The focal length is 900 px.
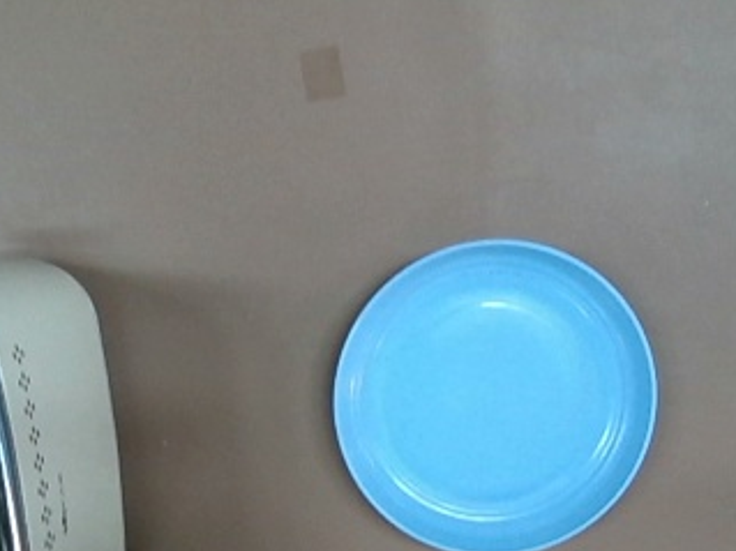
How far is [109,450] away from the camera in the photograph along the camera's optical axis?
1.755ft

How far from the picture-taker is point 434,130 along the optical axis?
1.849ft

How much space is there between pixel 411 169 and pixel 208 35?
146 mm

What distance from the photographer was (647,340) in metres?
0.55

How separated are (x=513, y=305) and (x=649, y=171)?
0.386ft

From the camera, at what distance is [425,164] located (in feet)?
1.85

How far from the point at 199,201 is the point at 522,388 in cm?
23.3

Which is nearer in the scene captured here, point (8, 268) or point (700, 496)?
point (8, 268)

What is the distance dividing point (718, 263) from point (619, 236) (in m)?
0.07

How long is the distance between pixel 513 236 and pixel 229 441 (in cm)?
22.2

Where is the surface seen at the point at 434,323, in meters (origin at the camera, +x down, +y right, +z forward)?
(0.031, 0.041, 0.559)

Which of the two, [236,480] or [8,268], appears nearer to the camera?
[8,268]

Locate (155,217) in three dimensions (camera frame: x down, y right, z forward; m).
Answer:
(-0.035, -0.132, 0.563)

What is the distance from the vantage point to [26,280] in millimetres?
474

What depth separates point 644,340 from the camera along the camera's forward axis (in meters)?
0.55

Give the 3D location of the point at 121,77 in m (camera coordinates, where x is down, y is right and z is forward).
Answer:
(-0.119, -0.150, 0.560)

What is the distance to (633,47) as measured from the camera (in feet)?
1.85

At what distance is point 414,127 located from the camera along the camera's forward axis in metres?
0.56

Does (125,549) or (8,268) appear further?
(125,549)

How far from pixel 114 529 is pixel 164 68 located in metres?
0.28

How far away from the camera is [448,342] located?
561 millimetres
